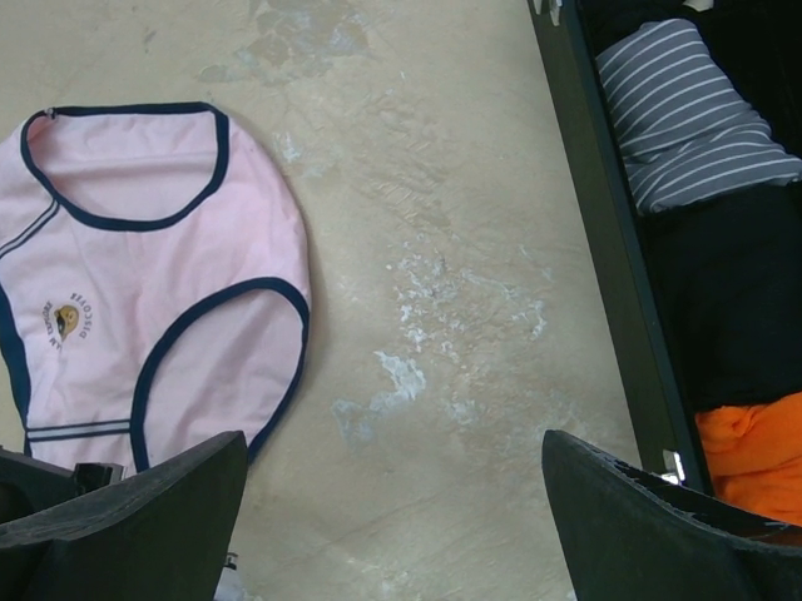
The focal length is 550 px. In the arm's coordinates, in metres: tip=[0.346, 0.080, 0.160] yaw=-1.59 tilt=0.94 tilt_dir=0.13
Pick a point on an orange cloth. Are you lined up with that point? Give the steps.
Orange cloth: at (797, 451)
Spot straight below the gripper: (449, 427)
Error right in the picture ≈ 0.140 m
Error up in the picture ≈ -0.009 m
Picture right, in the arm's axes = (cos(yaw), sin(yaw)) = (cos(-1.59), sin(-1.59)) = (-0.019, -1.000)
Picture up, in the arm's axes = (-sin(yaw), cos(yaw)) = (1.000, -0.019)
Move = error right · picture right + error up · picture up = 0.140 · (-0.019, -1.000) + (-0.009) · (1.000, -0.019) = (-0.012, -0.140) m
New position = tip + move = (0.346, 0.080) + (-0.012, -0.140) = (0.334, -0.060) m
Length of the move = √((-0.012)² + (-0.140)²) = 0.141 m
Lined up (within 0.02 m)? 0.141 ≥ 0.02, so no
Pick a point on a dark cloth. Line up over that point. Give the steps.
Dark cloth: at (727, 269)
Spot straight below the gripper: (449, 427)
Error right in the picture ≈ 0.124 m
Error up in the picture ≈ 0.064 m
Picture right, in the arm's axes = (cos(yaw), sin(yaw)) = (cos(-1.59), sin(-1.59)) = (-0.019, -1.000)
Picture up, in the arm's axes = (-sin(yaw), cos(yaw)) = (1.000, -0.019)
Move = error right · picture right + error up · picture up = 0.124 · (-0.019, -1.000) + 0.064 · (1.000, -0.019) = (0.062, -0.125) m
New position = tip + move = (0.346, 0.080) + (0.062, -0.125) = (0.408, -0.045) m
Length of the move = √(0.062² + (-0.125)²) = 0.140 m
Lined up to begin with (within 0.02 m)? 0.140 ≥ 0.02, so no
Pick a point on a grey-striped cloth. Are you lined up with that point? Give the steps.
Grey-striped cloth: at (701, 150)
Spot straight below the gripper: (449, 427)
Error right in the picture ≈ 0.119 m
Error up in the picture ≈ 0.117 m
Picture right, in the arm's axes = (cos(yaw), sin(yaw)) = (cos(-1.59), sin(-1.59)) = (-0.019, -1.000)
Picture up, in the arm's axes = (-sin(yaw), cos(yaw)) = (1.000, -0.019)
Move = error right · picture right + error up · picture up = 0.119 · (-0.019, -1.000) + 0.117 · (1.000, -0.019) = (0.115, -0.121) m
New position = tip + move = (0.346, 0.080) + (0.115, -0.121) = (0.461, -0.041) m
Length of the move = √(0.115² + (-0.121)²) = 0.167 m
Lined up (within 0.02 m)? 0.167 ≥ 0.02, so no
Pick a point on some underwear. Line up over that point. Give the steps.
Underwear: at (129, 218)
Spot straight below the gripper: (449, 427)
Error right in the picture ≈ -0.205 m
Error up in the picture ≈ 0.133 m
Picture right, in the arm's axes = (cos(yaw), sin(yaw)) = (cos(-1.59), sin(-1.59)) = (-0.019, -1.000)
Picture up, in the arm's axes = (-sin(yaw), cos(yaw)) = (1.000, -0.019)
Move = error right · picture right + error up · picture up = -0.205 · (-0.019, -1.000) + 0.133 · (1.000, -0.019) = (0.137, 0.202) m
New position = tip + move = (0.346, 0.080) + (0.137, 0.202) = (0.483, 0.282) m
Length of the move = √(0.137² + 0.202²) = 0.244 m
Lined up to begin with (within 0.02 m)? 0.244 ≥ 0.02, so no
